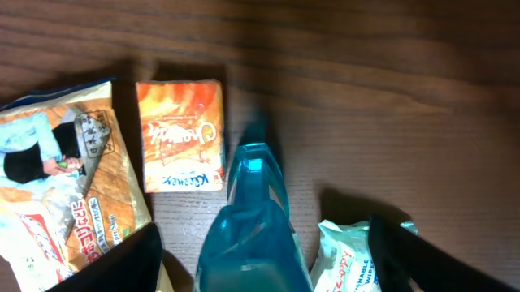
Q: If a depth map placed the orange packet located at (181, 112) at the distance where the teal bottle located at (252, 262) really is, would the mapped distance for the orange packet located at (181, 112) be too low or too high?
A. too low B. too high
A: A.
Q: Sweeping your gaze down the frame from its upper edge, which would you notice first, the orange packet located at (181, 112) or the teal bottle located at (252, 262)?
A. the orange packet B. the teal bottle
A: A.
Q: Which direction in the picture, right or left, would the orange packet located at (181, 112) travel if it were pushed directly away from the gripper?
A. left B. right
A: A.
